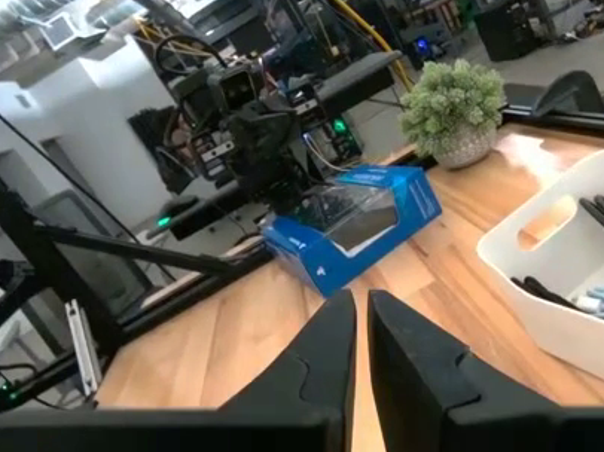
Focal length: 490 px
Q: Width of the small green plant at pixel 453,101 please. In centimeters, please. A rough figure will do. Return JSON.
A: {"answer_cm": 13}
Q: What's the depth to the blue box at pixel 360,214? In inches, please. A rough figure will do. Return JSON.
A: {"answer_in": 22}
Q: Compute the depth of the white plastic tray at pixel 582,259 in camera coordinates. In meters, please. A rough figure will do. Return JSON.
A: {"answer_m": 0.35}
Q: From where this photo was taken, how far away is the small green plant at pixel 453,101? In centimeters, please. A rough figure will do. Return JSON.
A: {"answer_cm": 62}
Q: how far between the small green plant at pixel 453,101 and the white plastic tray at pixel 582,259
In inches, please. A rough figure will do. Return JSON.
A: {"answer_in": 13}
